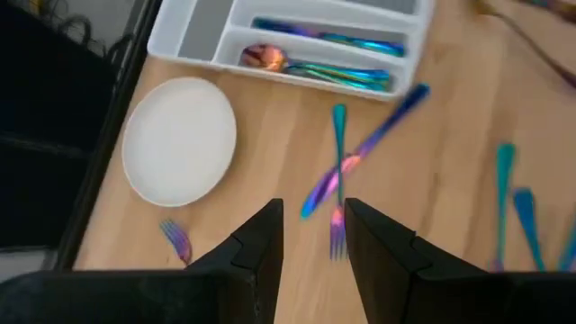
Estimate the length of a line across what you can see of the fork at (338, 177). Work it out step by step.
True size ≈ 20.1 cm
Edge pixels: (338, 104), (338, 257)
Size in the image = 257 − 104 = 153 px
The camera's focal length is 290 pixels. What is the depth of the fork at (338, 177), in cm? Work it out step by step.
Distance = focal length × true size / size in the image = 290 × 20.1 / 153 = 38.1 cm
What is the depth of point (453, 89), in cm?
36.1
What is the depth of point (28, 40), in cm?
121.8
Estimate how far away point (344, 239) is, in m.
0.36
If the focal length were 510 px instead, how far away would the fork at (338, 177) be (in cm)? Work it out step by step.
Distance = focal length × true size / size in the image = 510 × 20.1 / 153 = 67.0 cm
